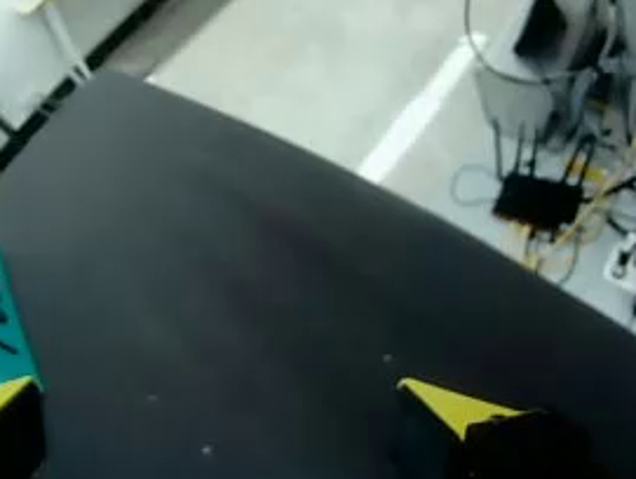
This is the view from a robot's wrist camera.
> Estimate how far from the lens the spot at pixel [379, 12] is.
~1937 millimetres
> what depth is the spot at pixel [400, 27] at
~1826 millimetres
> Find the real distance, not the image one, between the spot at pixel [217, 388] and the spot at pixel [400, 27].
~1765 millimetres
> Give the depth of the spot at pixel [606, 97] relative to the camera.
~1036 millimetres
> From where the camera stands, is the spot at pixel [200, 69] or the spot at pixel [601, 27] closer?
The spot at pixel [601, 27]
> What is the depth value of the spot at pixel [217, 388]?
~406 millimetres
